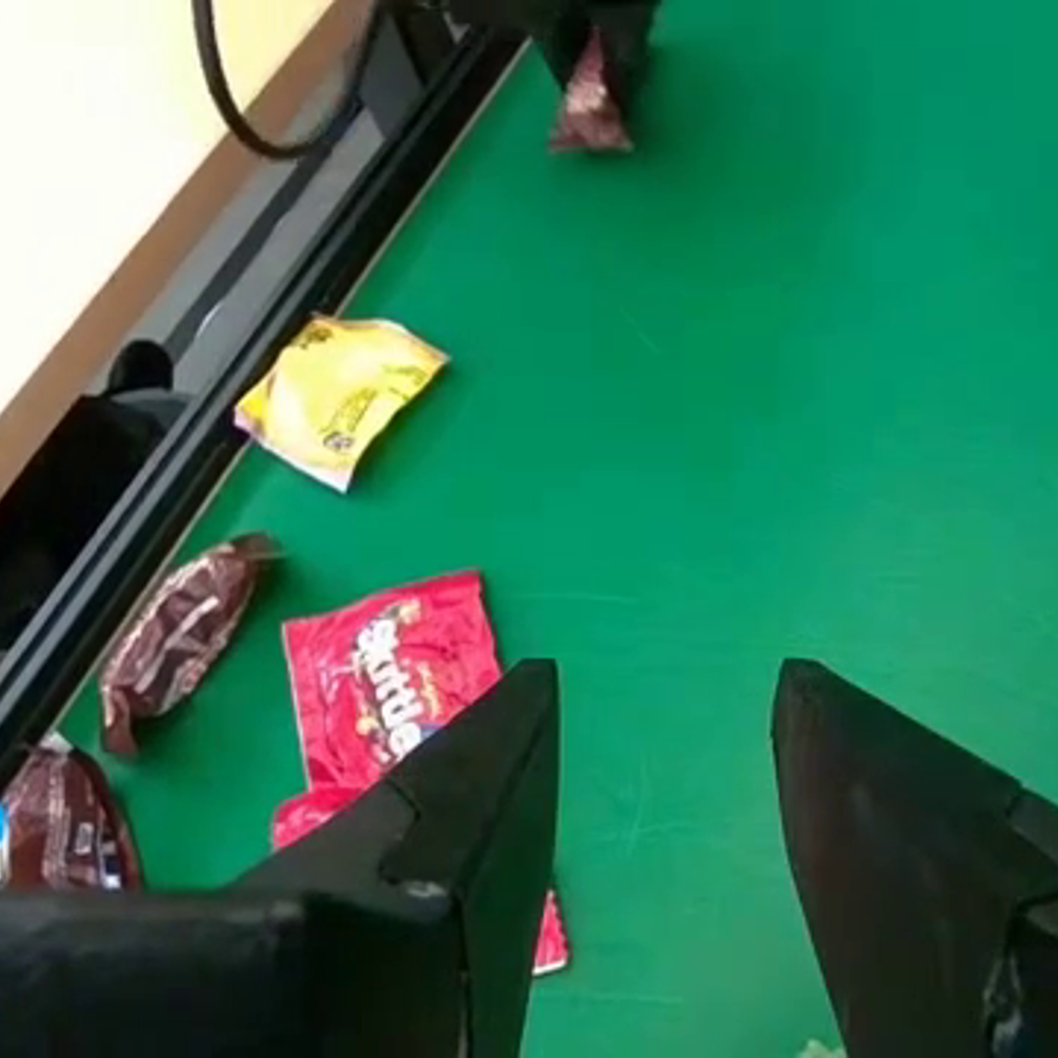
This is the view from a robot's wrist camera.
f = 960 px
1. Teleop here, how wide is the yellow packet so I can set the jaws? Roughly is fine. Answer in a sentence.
The yellow packet measures 7 centimetres across.
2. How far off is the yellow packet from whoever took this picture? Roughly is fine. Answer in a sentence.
The depth at the yellow packet is 39 centimetres.
